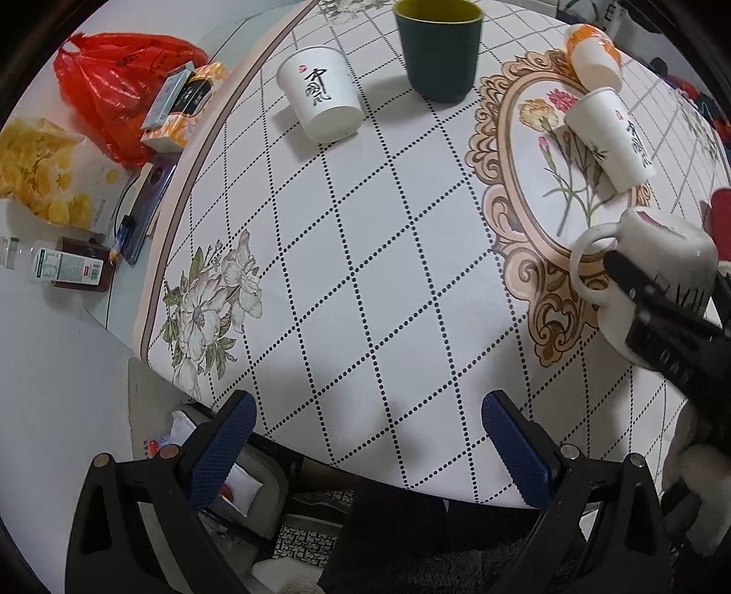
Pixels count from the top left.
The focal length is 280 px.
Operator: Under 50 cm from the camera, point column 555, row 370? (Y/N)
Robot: Y.
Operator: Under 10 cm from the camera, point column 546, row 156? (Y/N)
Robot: N.
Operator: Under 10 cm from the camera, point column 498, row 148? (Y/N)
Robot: N.
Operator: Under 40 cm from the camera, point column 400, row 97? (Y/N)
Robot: Y.
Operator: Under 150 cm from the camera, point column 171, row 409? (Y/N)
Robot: Y.
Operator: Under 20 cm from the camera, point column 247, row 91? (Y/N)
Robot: N.
